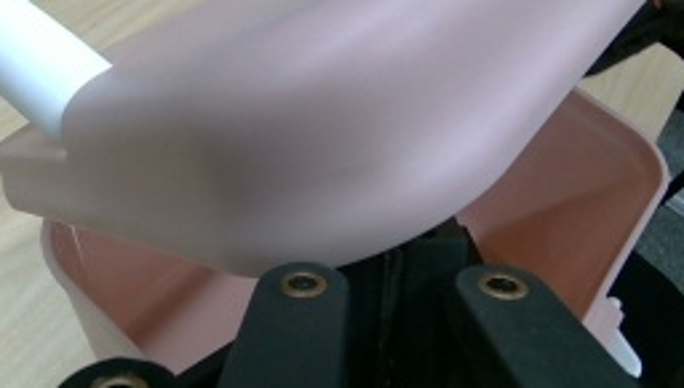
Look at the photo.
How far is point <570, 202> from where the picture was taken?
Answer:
Approx. 298 millimetres.
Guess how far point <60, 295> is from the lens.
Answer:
Approx. 292 millimetres.
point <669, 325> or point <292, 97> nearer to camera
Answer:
Point <292, 97>.
